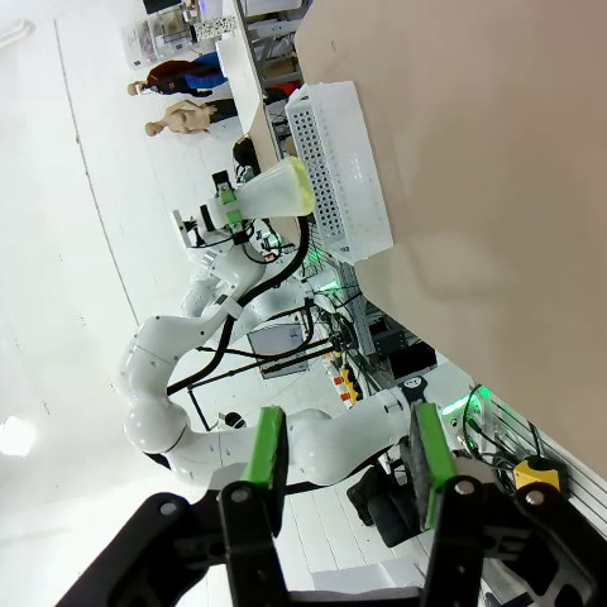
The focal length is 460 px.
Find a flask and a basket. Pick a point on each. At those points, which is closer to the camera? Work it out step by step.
Flask: pixel (268, 192), depth ≈ 73.1 cm
Basket: pixel (342, 166), depth ≈ 66.3 cm
Compare the depths: 66.3 < 73.1
Closer to the camera: basket
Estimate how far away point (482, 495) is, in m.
0.099
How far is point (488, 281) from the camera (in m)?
0.471
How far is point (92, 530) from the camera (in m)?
3.559
